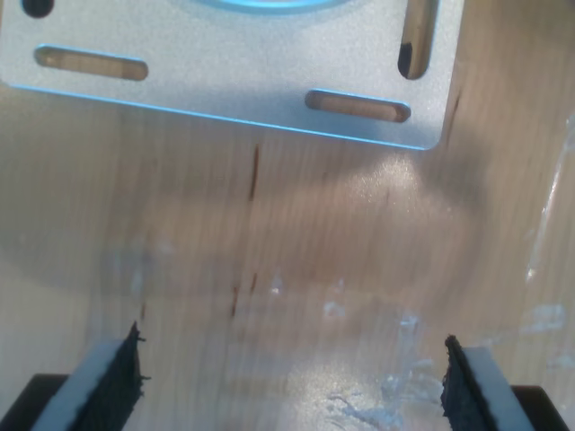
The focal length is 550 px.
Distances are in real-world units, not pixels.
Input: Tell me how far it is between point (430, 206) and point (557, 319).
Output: Best guess: 5.6 centimetres.
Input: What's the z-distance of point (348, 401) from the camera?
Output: Somewhere near 17.7 centimetres.
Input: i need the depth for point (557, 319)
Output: Somewhere near 17.7 centimetres.
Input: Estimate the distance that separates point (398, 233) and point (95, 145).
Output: Around 9.5 centimetres.
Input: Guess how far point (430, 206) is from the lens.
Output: Approximately 17.1 centimetres.
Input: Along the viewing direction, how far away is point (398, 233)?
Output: It's about 17.1 centimetres away.
